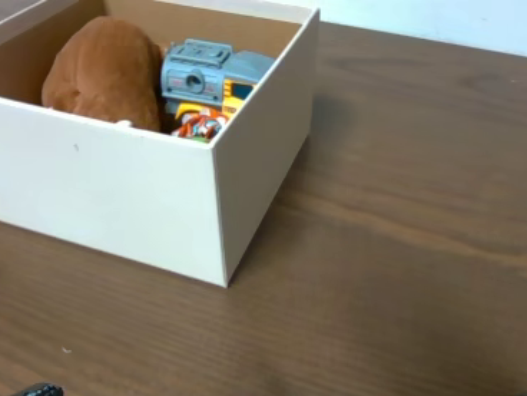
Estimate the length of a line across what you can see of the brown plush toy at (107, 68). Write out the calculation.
Actual span ≈ 7.1 cm
Opposite edges: (56, 57), (158, 80)
Span in pixels = √((158 − 56)² + (80 − 57)²) = 105 px
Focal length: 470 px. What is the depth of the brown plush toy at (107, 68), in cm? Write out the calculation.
Depth = focal length × actual span ÷ span in pixels = 470 × 7.1 ÷ 105 = 31.8 cm
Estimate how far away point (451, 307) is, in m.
0.28
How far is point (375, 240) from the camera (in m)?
0.32
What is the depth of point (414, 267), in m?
0.30
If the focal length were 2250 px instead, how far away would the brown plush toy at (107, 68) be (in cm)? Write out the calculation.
Depth = focal length × actual span ÷ span in pixels = 2250 × 7.1 ÷ 105 = 152.1 cm
